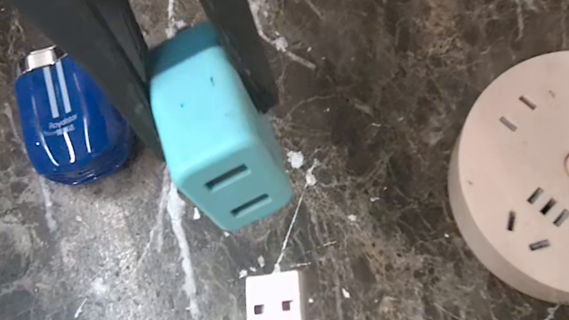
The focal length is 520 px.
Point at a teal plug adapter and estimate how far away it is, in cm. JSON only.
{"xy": [220, 146], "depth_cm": 13.2}
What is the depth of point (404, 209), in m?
0.25
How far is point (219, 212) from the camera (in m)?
0.15
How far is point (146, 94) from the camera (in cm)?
14.5
